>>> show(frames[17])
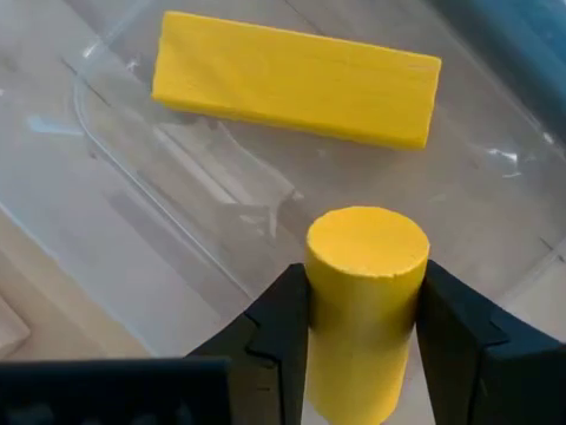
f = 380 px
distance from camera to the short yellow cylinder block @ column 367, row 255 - 8.6 cm.
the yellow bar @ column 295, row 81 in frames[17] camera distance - 12.0 cm.
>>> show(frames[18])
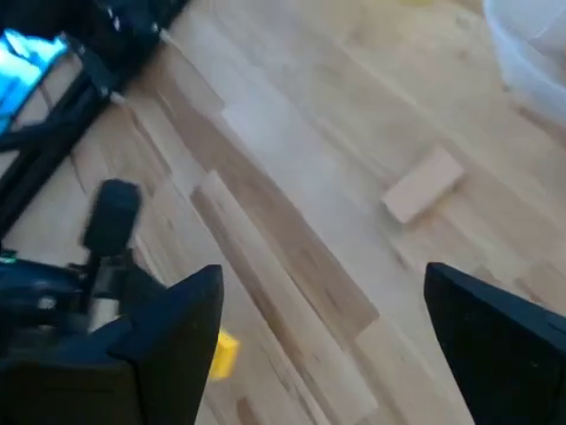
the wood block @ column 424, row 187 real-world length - 6.3 cm.
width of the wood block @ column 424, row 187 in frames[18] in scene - 3.1 cm.
